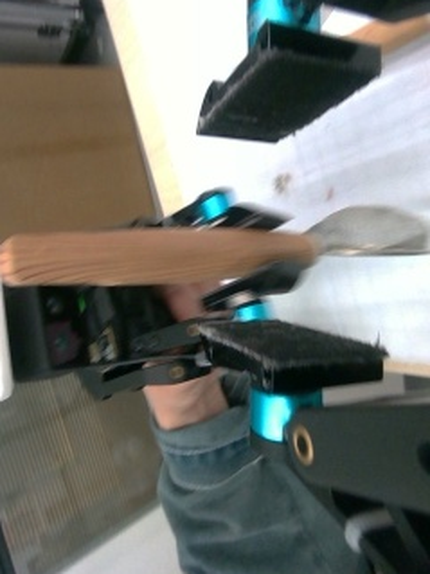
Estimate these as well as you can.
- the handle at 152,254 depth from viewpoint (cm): 13
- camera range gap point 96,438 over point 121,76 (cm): 48
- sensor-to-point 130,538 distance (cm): 238
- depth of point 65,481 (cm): 225
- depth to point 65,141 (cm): 173
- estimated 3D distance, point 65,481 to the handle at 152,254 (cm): 253
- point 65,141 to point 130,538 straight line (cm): 226
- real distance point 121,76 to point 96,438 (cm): 202
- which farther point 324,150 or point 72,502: point 72,502
